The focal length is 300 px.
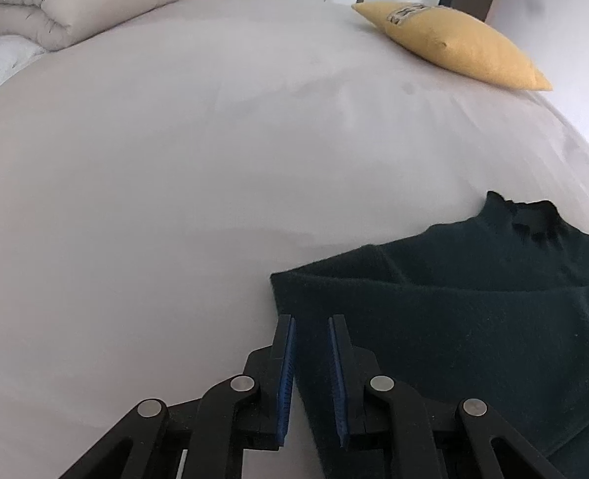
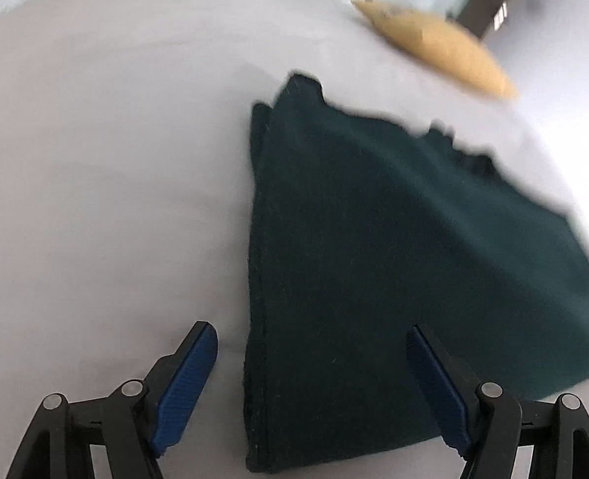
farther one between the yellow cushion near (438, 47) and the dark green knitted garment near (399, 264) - the yellow cushion
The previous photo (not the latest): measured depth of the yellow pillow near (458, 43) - 485 mm
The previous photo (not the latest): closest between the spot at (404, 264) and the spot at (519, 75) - the spot at (404, 264)
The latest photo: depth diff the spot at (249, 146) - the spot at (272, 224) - 55 mm
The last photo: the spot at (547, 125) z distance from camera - 1255 mm
